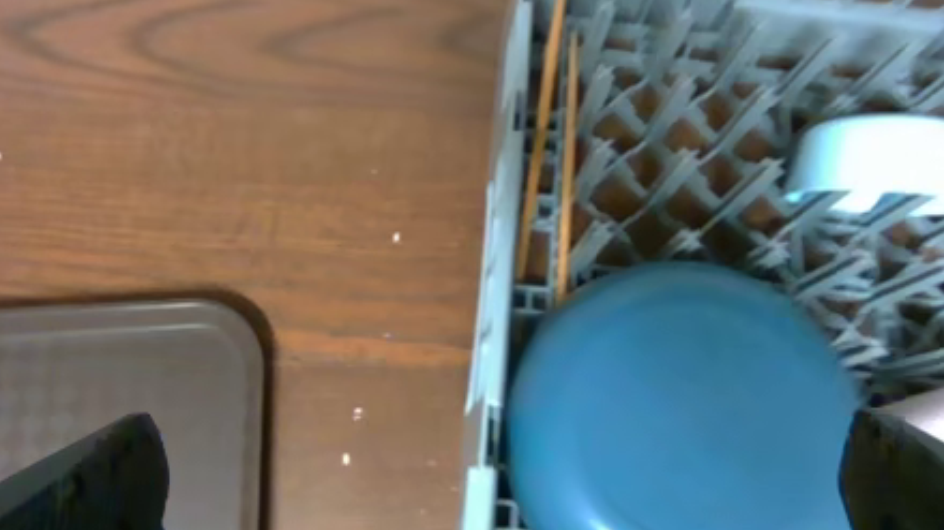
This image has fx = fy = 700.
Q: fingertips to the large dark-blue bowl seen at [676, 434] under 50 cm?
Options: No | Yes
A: Yes
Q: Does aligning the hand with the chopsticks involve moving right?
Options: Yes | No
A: Yes
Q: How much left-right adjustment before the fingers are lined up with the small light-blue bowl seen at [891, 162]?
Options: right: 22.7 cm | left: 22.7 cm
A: right: 22.7 cm
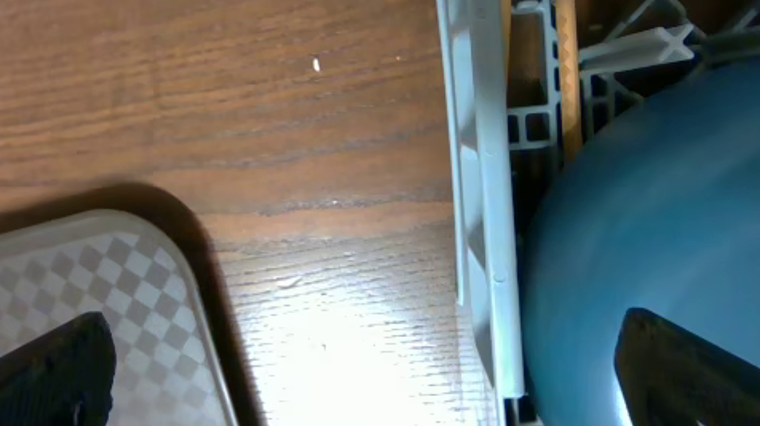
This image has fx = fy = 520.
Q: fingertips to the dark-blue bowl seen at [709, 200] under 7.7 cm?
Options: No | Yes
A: No
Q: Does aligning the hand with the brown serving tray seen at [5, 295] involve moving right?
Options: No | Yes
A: No
